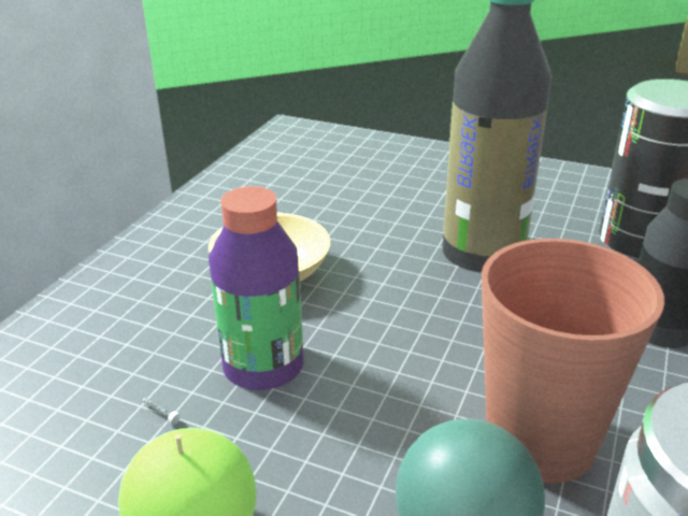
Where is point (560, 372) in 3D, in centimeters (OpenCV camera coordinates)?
(9.7, 5.1, 33.1)

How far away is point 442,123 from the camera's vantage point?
9.081 feet

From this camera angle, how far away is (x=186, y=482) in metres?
0.32

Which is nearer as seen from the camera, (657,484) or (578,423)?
(657,484)

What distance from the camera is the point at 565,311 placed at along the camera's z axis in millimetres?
398

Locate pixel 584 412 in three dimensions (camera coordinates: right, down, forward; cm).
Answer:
(11.3, 7.2, 34.7)

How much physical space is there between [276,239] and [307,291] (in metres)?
0.13

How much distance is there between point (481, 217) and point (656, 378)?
0.16 m

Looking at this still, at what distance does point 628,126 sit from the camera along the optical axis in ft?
1.71

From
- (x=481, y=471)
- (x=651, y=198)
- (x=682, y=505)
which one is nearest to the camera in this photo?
(x=682, y=505)

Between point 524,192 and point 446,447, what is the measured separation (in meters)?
0.25

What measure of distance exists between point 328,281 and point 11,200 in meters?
0.36

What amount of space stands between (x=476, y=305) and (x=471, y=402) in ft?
0.32

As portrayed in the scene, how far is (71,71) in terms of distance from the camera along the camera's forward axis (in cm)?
74.4

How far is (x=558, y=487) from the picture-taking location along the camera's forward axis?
1.248 ft

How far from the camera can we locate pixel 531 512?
311mm

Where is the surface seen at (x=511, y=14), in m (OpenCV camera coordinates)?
(0.105, -0.153, 0.463)

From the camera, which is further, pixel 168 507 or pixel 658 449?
pixel 168 507

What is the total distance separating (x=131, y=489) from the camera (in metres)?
0.32

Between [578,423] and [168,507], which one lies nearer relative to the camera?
[168,507]

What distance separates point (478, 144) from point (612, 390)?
209 mm

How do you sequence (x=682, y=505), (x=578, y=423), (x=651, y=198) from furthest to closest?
(x=651, y=198)
(x=578, y=423)
(x=682, y=505)

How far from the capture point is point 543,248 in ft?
1.26
